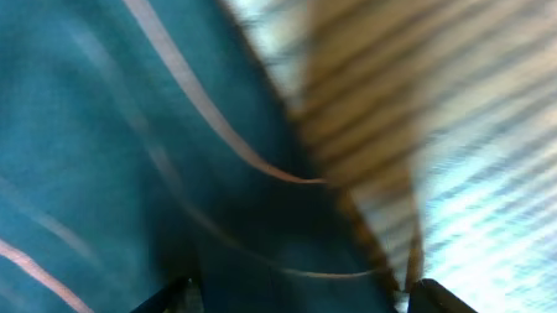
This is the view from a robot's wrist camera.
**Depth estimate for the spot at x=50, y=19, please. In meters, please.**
Estimated at 0.080 m.

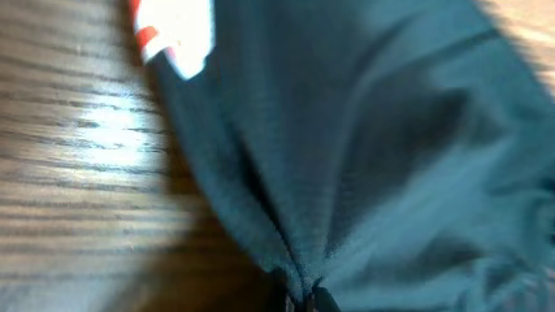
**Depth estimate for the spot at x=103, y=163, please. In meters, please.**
Estimated at 0.108 m.

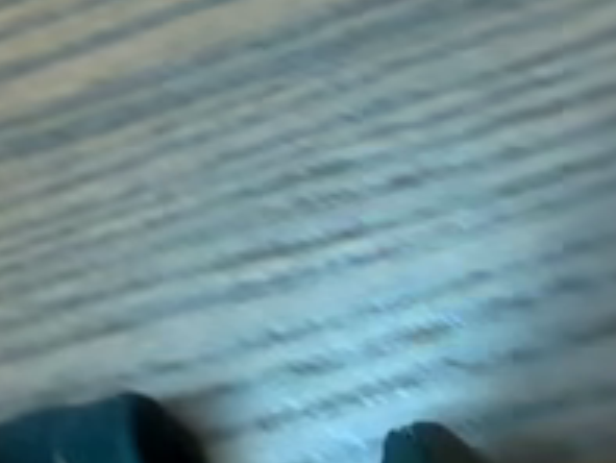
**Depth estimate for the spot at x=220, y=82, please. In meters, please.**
Estimated at 0.119 m.

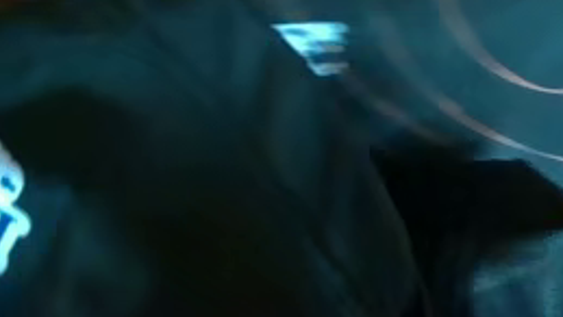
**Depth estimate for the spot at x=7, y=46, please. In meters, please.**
Estimated at 0.143 m.

